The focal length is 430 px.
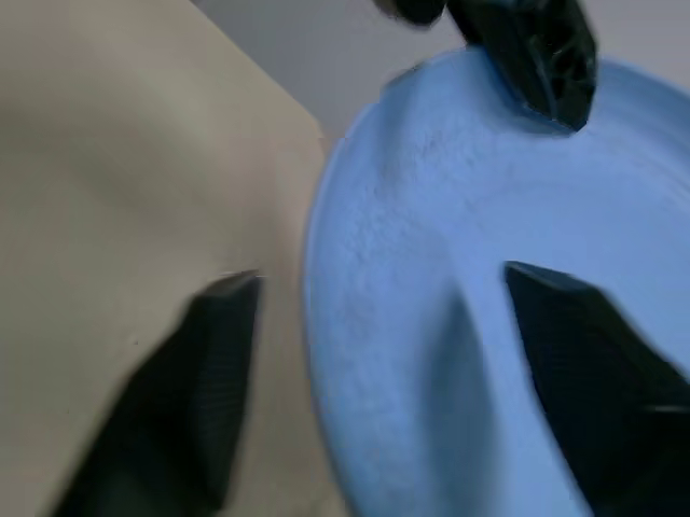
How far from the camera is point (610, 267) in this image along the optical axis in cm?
14.3

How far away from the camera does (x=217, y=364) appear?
0.069 m

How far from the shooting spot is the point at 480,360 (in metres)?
0.109

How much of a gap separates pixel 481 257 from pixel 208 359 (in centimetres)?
8.9

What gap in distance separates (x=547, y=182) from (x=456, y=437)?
0.311 ft

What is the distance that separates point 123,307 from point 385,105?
0.184m

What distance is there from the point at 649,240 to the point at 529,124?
6.0cm

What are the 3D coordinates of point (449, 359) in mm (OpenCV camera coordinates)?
(27, 25, 106)

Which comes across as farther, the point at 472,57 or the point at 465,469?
the point at 472,57

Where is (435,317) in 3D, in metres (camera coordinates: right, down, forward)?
(0.025, 0.015, 0.111)

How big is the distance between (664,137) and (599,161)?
25 mm

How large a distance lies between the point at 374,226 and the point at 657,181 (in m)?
0.118

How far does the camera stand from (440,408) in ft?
0.325

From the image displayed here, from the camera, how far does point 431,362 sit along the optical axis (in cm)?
10.4

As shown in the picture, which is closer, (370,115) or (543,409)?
(543,409)

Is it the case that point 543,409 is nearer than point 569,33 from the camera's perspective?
Yes

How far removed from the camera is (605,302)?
74 mm

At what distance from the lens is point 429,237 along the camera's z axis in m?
0.121

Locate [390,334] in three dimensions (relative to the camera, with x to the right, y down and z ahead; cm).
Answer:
(1.2, 1.8, 10.3)

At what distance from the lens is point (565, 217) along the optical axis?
144mm

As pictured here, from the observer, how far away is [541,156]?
14.8cm
